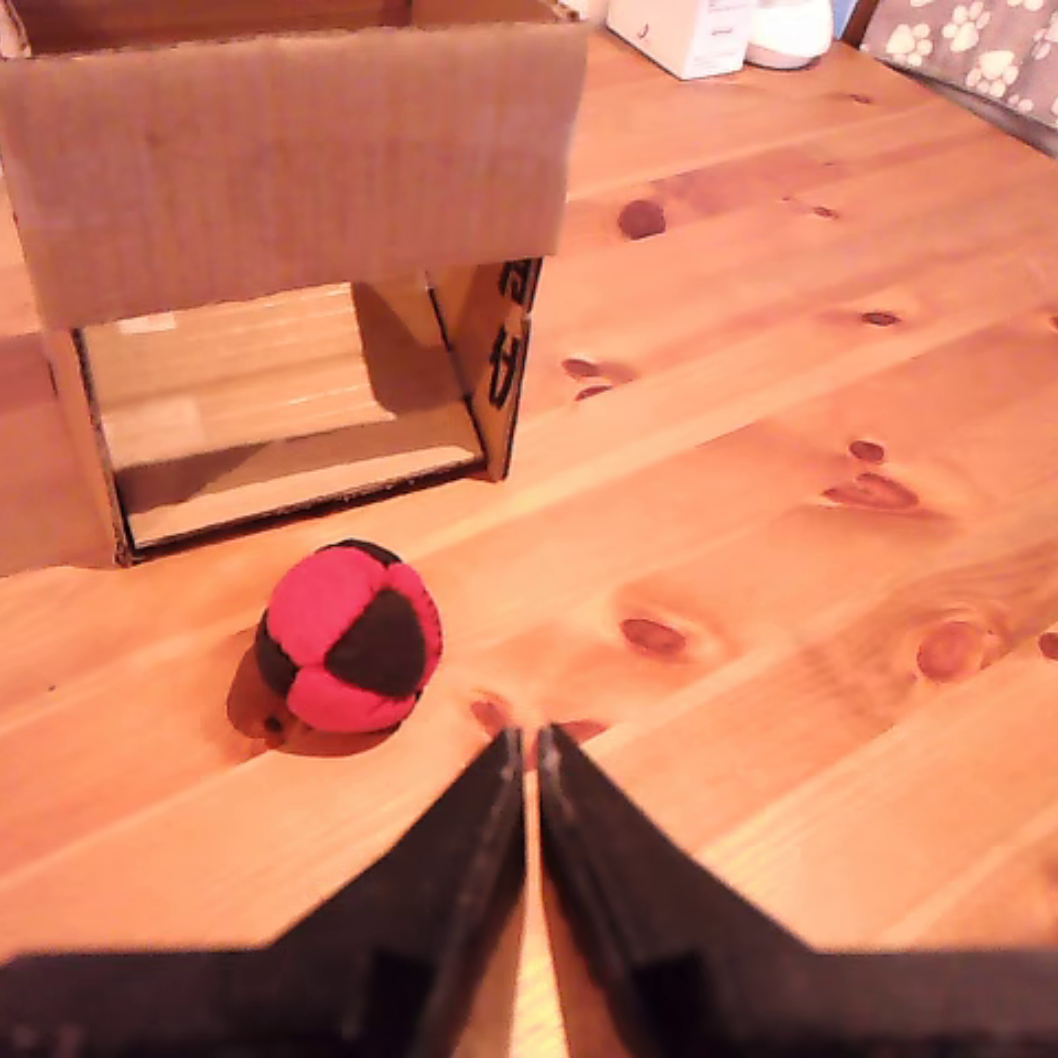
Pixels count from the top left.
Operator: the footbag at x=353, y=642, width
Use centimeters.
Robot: 5.3 cm
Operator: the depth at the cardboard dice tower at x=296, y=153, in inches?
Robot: 10.2 in
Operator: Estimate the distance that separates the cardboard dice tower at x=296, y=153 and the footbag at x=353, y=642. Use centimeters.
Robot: 13.4 cm
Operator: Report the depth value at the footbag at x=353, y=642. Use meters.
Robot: 0.288 m
